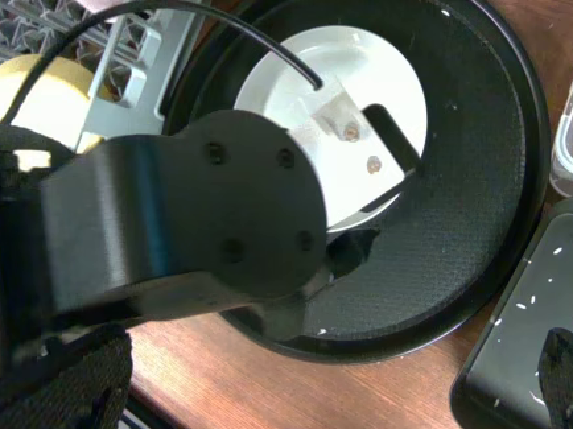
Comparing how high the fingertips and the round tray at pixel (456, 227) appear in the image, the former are lower.
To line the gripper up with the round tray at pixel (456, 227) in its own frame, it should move 10.0 cm to the right and 10.4 cm down.
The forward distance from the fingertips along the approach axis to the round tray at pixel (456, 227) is 24.0 cm.
